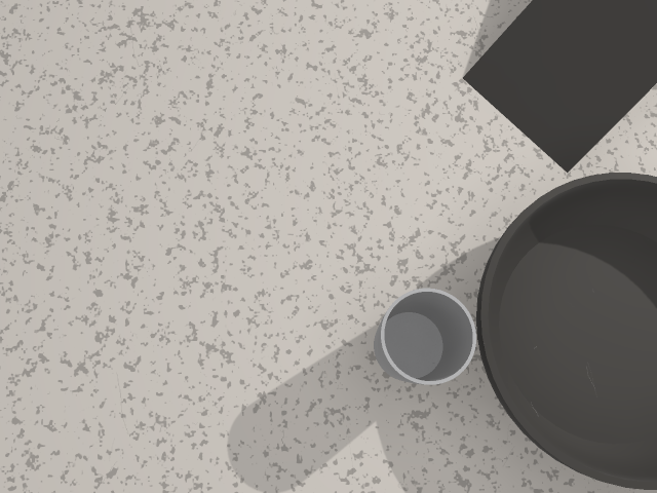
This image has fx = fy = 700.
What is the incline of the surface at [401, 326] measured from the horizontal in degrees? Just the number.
0

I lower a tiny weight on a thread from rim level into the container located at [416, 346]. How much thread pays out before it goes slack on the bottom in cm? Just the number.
4.9

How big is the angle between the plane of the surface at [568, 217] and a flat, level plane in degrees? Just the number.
47

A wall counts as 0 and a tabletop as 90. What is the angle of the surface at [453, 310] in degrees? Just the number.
2

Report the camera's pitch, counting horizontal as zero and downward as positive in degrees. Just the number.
77

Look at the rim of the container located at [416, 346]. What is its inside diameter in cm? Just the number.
3.8

